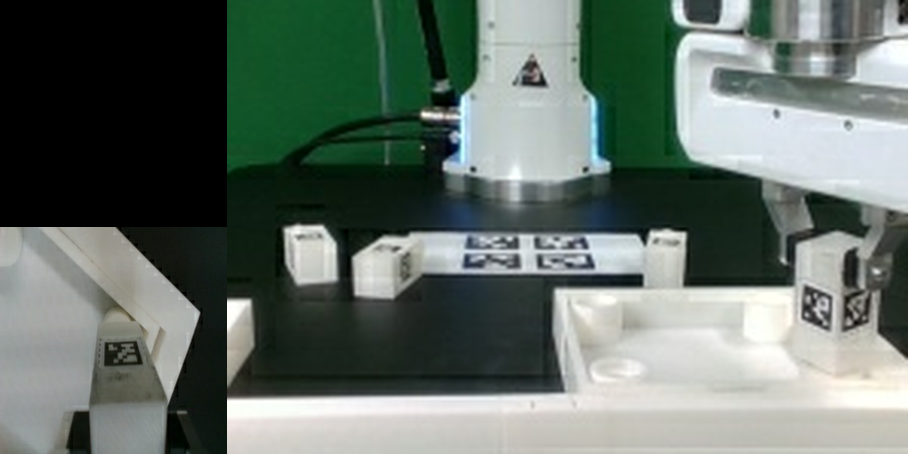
Which one's further back, the spot at pixel [157, 388] or the slab at [51, 318]? Answer: The slab at [51, 318].
Depth reading at the spot at pixel [63, 327]? A rough figure will do. Answer: 152 mm.
300 mm: is the spot at pixel [79, 301] farther than that from the camera? Answer yes or no. Answer: No.
does the spot at pixel [192, 274] exceed 260 mm in distance from the camera
Answer yes or no. Answer: No.
Range to the spot at pixel [80, 373]? A rough figure will do. Answer: 158 mm.
distance camera the spot at pixel [196, 272]
A rough figure will do. Answer: 147 mm.
How far off is the spot at pixel [80, 373] from the slab at [51, 318]? A rough figure will do. Answer: 40 mm.
What's the distance from my viewpoint to the spot at pixel [64, 411]? A rough figure will do. Answer: 164 mm.
